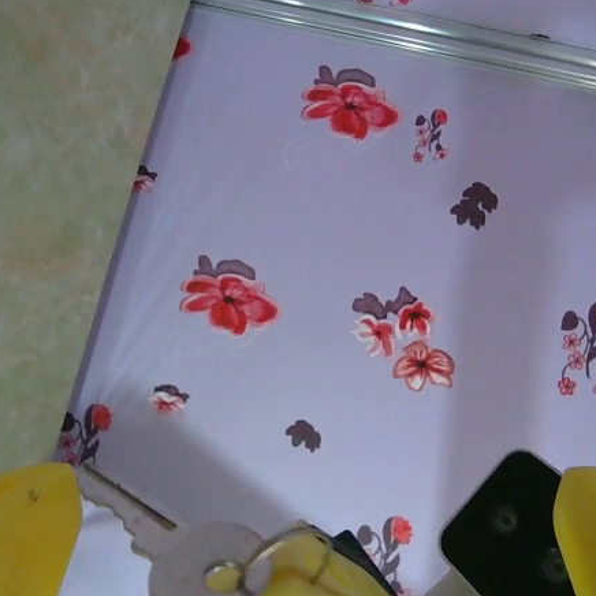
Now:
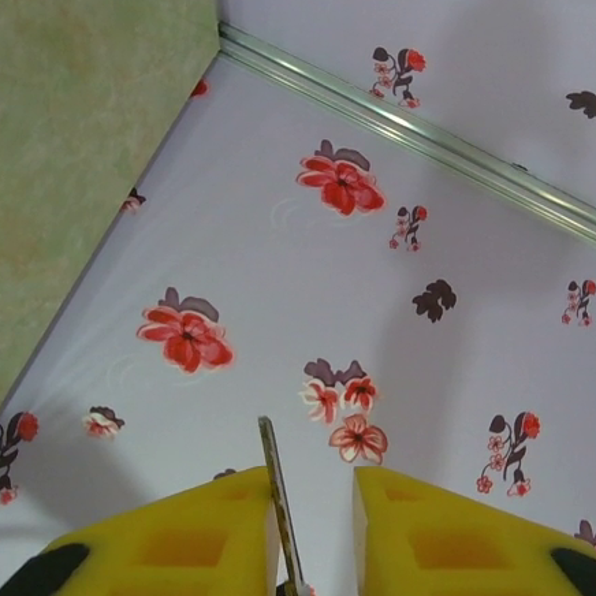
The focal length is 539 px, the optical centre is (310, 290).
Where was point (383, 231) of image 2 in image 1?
[404, 146]
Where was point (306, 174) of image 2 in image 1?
[311, 106]
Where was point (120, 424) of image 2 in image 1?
[185, 397]
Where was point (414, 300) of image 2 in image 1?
[452, 210]
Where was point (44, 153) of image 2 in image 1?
[28, 147]
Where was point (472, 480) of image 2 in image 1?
[553, 384]
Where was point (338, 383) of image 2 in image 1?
[390, 313]
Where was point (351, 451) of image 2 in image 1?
[418, 379]
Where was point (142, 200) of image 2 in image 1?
[154, 176]
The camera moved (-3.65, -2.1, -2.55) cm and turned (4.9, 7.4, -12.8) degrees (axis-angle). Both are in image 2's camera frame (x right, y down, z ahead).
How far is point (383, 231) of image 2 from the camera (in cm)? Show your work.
In image 1: (404, 146)
Lens distortion: small
Without the rotation = (404, 146) rotated by (-4.9, -7.4, 12.8) degrees = (356, 212)
Parallax in x = 356 - 383 = -27 px
Pixels from centre = 356 - 310 = 46 px
Depth = (focal length * move right - pixels from centre * move ahead) / parallax = (539 * (-3.65) - 46 * (-2.55)) / (-27) = (-1967.35 - (-117.3)) / (-27) = -1850.05 / (-27) = 68.5 cm
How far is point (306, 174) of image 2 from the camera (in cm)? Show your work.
In image 1: (311, 106)
Lens distortion: small
Without the rotation = (311, 106) rotated by (-4.9, -7.4, 12.8) degrees = (277, 152)
Parallax in x = 277 - 306 = -29 px
Pixels from centre = 277 - 310 = -33 px
Depth = (focal length * move right - pixels from centre * move ahead) / parallax = (539 * (-3.65) - (-33) * (-2.55)) / (-29) = (-1967.35 - 84.15) / (-29) = -2051.5 / (-29) = 70.7 cm
